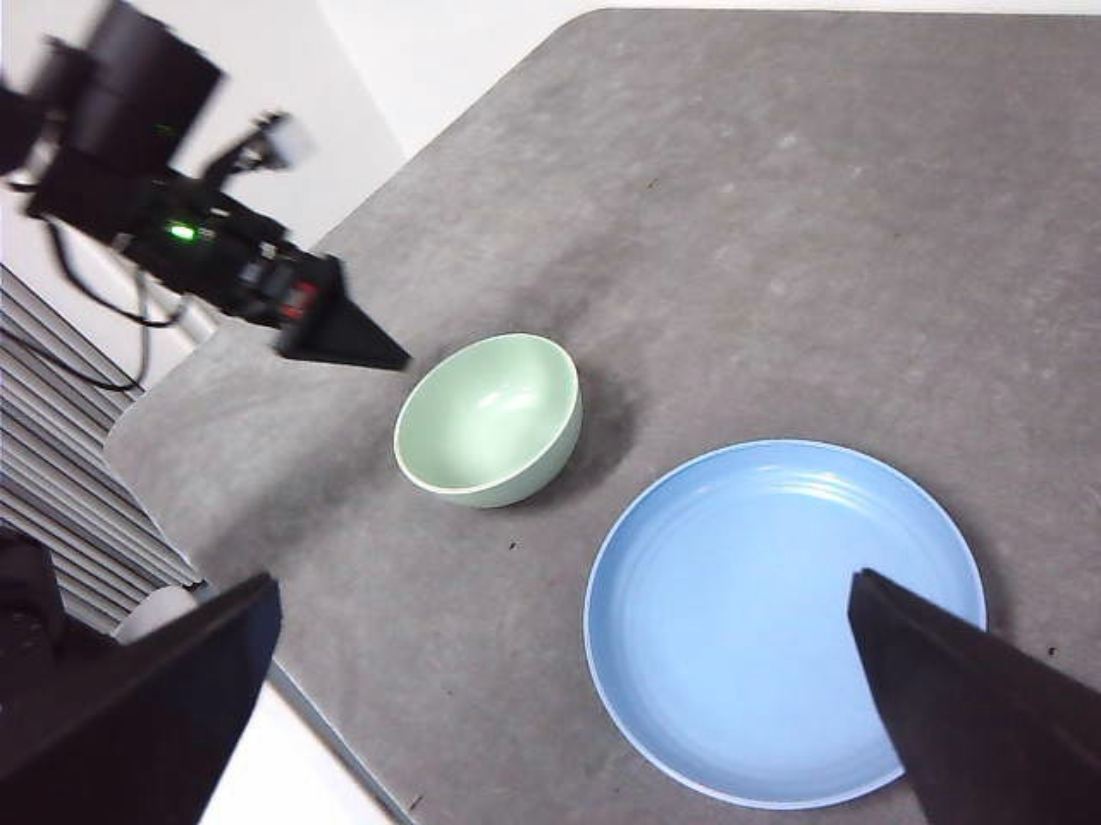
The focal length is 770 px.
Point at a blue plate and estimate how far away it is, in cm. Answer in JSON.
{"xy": [719, 648], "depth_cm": 41.1}
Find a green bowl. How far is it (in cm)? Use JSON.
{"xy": [487, 428], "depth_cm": 58.2}
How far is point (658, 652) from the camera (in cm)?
41.9
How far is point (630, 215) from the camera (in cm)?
68.5
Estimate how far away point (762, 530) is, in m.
0.44
